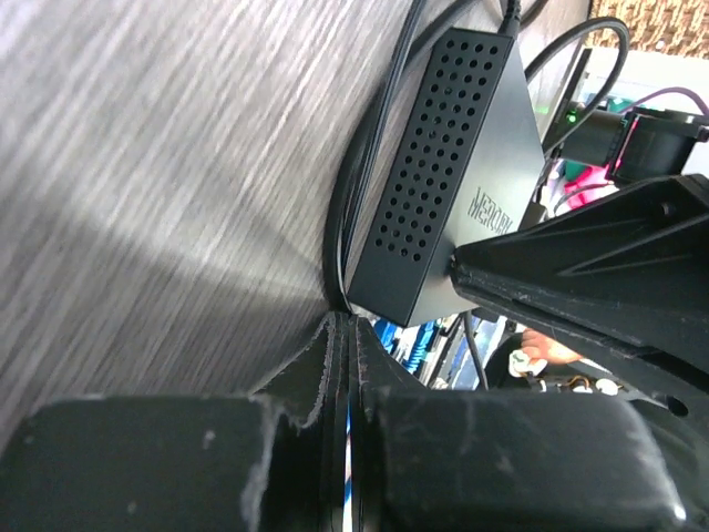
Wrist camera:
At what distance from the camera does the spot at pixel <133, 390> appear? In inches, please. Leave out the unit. 3.2
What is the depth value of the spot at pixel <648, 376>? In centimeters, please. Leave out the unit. 13.2
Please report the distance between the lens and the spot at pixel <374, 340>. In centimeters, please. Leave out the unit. 11.3
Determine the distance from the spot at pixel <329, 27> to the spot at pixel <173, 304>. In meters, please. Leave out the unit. 0.067
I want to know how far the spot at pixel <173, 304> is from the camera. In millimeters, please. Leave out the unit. 83
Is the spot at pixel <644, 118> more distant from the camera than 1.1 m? no
